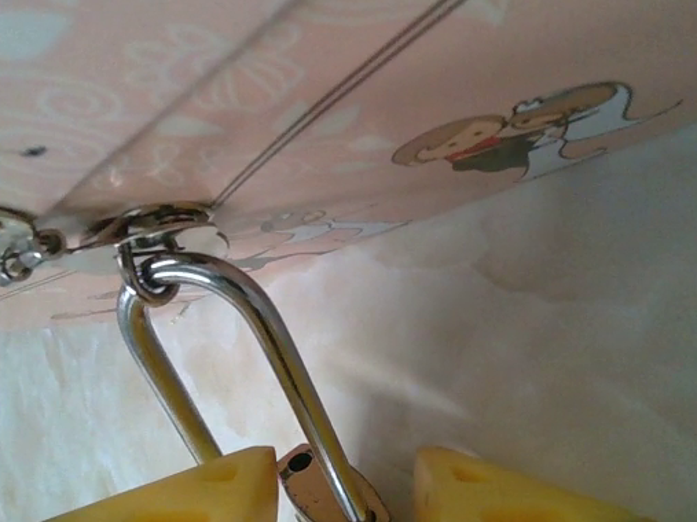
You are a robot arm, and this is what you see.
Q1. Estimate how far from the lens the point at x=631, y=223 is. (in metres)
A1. 0.083 metres

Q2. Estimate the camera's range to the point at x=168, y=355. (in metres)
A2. 0.172 metres

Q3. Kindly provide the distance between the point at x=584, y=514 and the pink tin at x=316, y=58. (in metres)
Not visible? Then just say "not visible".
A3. 0.063 metres

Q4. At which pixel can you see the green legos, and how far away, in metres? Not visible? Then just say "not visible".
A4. not visible

